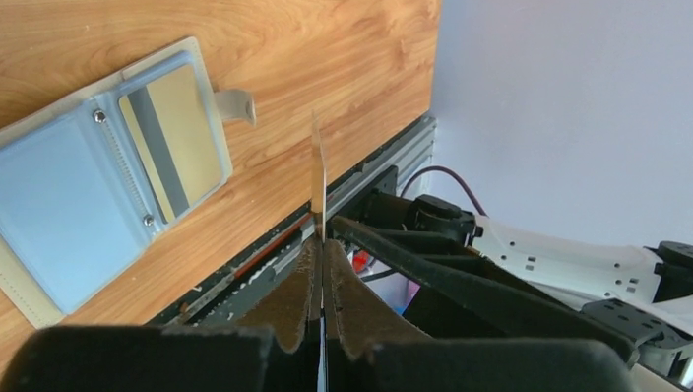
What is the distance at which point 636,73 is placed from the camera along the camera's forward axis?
2.054ft

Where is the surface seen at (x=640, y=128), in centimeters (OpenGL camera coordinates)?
(44.0, 10.1, -65.3)

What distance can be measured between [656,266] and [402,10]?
406 millimetres

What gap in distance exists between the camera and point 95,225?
0.217 metres

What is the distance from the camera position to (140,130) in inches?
9.06

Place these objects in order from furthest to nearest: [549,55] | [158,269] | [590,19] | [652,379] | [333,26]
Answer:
[549,55] → [590,19] → [333,26] → [158,269] → [652,379]

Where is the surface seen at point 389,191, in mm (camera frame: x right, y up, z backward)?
(63, 7, -639)

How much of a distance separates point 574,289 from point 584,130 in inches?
12.77

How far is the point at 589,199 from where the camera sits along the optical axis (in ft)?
2.397

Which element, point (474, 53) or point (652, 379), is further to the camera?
point (474, 53)

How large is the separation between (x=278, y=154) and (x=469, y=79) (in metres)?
0.481

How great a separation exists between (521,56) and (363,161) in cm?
33.4

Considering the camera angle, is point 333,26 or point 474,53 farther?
point 474,53

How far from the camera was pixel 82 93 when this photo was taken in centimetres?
20.4

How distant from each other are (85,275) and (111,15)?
0.137 meters

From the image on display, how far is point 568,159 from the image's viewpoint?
719 millimetres

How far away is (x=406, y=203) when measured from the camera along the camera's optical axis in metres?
0.550

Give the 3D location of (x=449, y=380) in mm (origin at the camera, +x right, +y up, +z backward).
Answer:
(8, -14, -32)

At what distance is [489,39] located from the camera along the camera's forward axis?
0.695 metres

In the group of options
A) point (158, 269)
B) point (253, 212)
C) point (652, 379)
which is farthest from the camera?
point (253, 212)

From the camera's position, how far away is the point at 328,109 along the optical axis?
0.431 meters

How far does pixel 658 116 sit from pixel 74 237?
743mm

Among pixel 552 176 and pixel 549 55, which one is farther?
pixel 552 176
